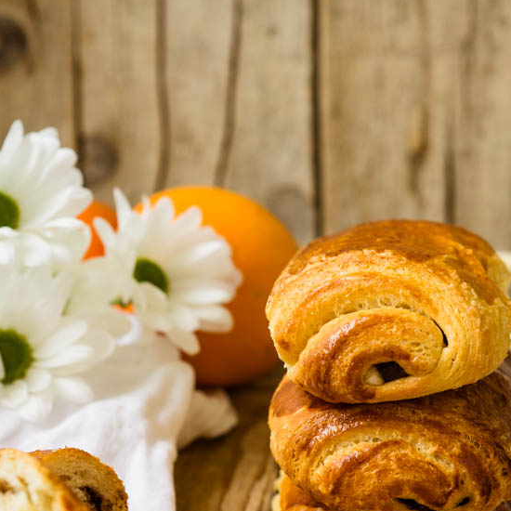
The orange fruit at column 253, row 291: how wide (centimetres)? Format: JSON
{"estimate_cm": 7.8}

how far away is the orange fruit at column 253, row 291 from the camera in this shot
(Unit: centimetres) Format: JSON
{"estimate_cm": 67.2}

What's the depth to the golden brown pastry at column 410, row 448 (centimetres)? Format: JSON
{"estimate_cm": 52.6}

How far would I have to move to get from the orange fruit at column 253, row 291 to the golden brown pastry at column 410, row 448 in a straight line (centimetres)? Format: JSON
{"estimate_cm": 16.8}

